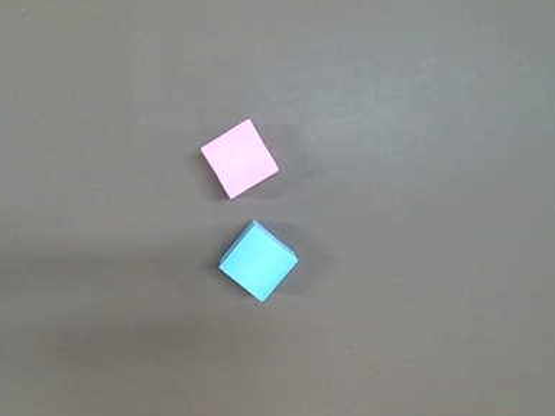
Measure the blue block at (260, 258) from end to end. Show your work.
Physical span ≈ 6.3 cm
Opposite edges: (238, 284), (277, 239)
Apparent span = √((277 - 238)² + (284 - 239)²) = 60 px
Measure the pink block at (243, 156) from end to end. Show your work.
Physical span ≈ 5.8 cm
Opposite edges: (215, 173), (264, 144)
Apparent span = √((264 - 215)² + (173 - 144)²) = 57 px
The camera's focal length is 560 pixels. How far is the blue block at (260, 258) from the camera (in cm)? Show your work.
Distance from the camera = focal length × physical span / apparent span = 560 × 6.3 / 60 = 58.8 cm
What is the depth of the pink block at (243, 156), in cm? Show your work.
Distance from the camera = focal length × physical span / apparent span = 560 × 5.8 / 57 = 57.0 cm
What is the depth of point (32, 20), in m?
0.618
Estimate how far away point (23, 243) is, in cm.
65.3
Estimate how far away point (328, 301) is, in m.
0.656
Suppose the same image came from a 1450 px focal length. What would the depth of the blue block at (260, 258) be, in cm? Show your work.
Distance from the camera = focal length × physical span / apparent span = 1450 × 6.3 / 60 = 152.2 cm
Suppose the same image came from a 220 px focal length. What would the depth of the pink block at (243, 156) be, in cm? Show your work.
Distance from the camera = focal length × physical span / apparent span = 220 × 5.8 / 57 = 22.4 cm
